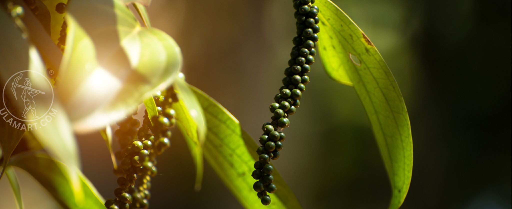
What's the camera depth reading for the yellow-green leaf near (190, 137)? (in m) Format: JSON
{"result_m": 0.227}
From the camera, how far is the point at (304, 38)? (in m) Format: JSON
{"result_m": 0.237}
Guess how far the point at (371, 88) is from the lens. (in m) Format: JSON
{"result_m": 0.264}
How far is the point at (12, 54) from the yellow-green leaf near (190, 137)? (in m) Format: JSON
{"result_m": 0.086}
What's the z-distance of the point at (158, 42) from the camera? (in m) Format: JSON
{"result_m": 0.169}
